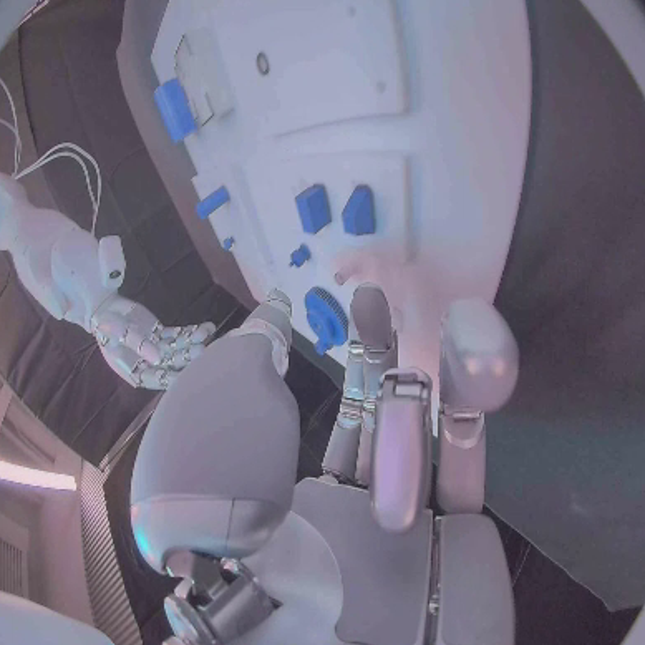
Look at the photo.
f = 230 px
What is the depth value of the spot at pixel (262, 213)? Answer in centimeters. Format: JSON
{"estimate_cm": 22.6}
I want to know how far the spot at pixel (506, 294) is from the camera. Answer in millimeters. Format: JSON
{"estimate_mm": 97}
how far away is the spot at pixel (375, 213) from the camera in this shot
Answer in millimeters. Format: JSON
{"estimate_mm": 125}
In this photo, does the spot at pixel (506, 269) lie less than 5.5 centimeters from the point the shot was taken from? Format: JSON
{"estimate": false}
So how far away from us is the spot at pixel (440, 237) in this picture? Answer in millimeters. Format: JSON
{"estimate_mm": 109}
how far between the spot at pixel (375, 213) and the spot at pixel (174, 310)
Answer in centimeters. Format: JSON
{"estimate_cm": 124.0}
